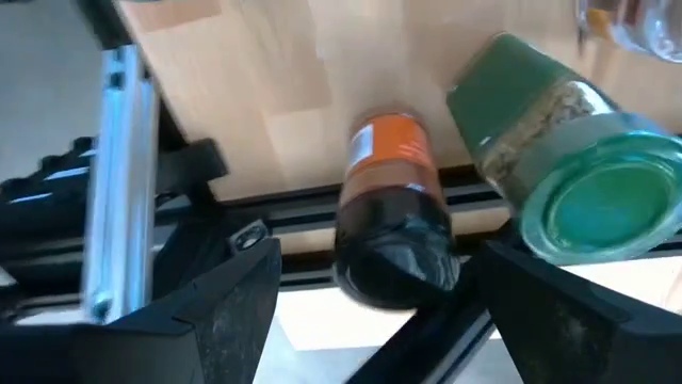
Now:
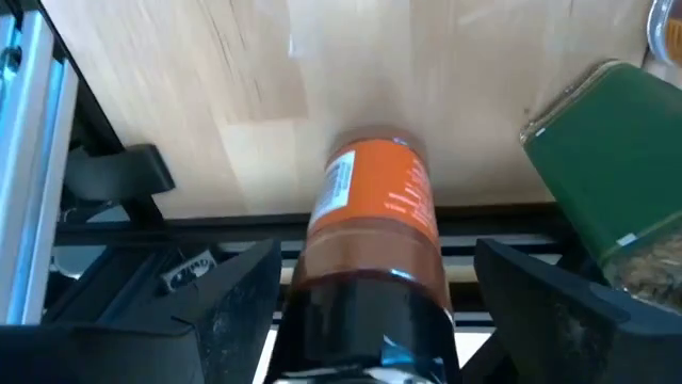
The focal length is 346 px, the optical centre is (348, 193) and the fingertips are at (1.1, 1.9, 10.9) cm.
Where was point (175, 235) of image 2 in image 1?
[230, 211]
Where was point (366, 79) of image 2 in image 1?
[373, 72]
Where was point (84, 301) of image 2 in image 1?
[168, 266]
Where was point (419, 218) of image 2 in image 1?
[422, 158]
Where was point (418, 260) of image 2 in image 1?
[421, 180]
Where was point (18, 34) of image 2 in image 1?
[119, 63]
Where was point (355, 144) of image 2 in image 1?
[372, 119]
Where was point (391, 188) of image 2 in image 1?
[401, 142]
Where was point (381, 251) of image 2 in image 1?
[396, 175]
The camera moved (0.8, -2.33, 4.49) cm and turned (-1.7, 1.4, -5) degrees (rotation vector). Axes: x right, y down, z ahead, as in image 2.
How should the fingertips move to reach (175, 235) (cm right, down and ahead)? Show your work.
In image 1: (230, 211)
Lens distortion: small
With the camera's turn undone = (230, 211) rotated by (1.7, -1.4, 5) degrees = (220, 190)
Disparity in x = 220 - 175 = 45 px
Pixels from centre = 220 - 348 = -128 px
Depth = (focal length · move right - pixels from centre · move ahead) / disparity = (346 · 0.8 - (-128) · 4.49) / 45 = (276.8 - (-574.72)) / 45 = 851.52 / 45 = 18.9 cm
Right of the camera = (x - centre x) · depth / focal length = (175 - 348) · 18.9 / 346 = -9.4 cm
Down from the camera = (y - centre y) · depth / focal length = (235 - 193) · 18.9 / 346 = 2.3 cm
From the fingertips = (right, down, depth) - fingertips = (-9.4, 2.3, 18.9) - (1.1, 1.9, 10.9) = (-10.5, 0.4, 8.0) cm
Would the fingertips close on that exact spot? no
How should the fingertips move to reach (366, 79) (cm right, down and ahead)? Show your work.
In image 1: (373, 72)
Lens distortion: small
With the camera's turn undone = (373, 72) rotated by (1.7, -1.4, 5) degrees = (376, 63)
Disparity in y = 63 - 79 = -16 px
Pixels from centre = 63 - 193 = -130 px
Depth = (focal length · move down - pixels from centre · move ahead) / disparity = (346 · (-2.33) - (-130) · 4.49) / (-16) = (-806.18 - (-583.7)) / (-16) = -222.48 / (-16) = 13.9 cm
Right of the camera = (x - centre x) · depth / focal length = (366 - 348) · 13.9 / 346 = 0.7 cm
Down from the camera = (y - centre y) · depth / focal length = (79 - 193) · 13.9 / 346 = -4.6 cm
From the fingertips = (right, down, depth) - fingertips = (0.7, -4.6, 13.9) - (1.1, 1.9, 10.9) = (-0.4, -6.5, 3.0) cm
Would the fingertips close on that exact spot? no
